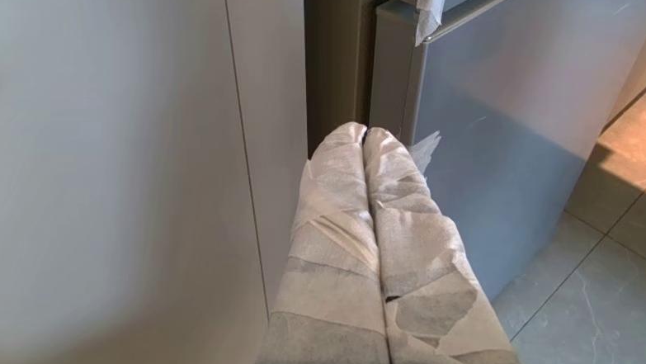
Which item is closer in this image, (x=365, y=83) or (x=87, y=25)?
(x=87, y=25)

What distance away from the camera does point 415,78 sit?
1.290 ft

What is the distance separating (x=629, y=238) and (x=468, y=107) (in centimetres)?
97.4

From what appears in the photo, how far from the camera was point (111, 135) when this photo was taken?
0.32m

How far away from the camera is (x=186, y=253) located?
17.30 inches

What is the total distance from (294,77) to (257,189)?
105 millimetres

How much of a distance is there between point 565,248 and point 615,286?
12.6 cm

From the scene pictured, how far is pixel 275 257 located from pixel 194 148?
0.661 feet

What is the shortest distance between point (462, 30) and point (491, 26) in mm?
46

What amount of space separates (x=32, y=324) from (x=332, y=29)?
30.3 cm

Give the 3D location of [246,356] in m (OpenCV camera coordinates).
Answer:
(-0.091, 0.204, 0.633)

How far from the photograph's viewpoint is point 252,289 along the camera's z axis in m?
0.55

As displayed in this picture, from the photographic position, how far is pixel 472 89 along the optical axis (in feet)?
1.53

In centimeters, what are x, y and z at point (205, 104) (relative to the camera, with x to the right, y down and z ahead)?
(-8.1, -5.3, 36.3)

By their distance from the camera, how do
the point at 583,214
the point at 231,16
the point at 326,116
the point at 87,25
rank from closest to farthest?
the point at 87,25 < the point at 231,16 < the point at 326,116 < the point at 583,214

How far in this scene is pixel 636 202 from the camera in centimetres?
131.9

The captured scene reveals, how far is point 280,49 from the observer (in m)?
0.39

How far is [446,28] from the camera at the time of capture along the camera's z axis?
383 mm

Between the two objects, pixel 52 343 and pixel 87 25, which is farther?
pixel 52 343

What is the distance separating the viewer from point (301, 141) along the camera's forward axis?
1.550 ft

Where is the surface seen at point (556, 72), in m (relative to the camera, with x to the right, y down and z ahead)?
(0.260, -0.123, 0.607)

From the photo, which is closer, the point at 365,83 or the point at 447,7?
the point at 447,7

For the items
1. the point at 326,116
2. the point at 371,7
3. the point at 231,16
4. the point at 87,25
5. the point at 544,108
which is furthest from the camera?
the point at 544,108
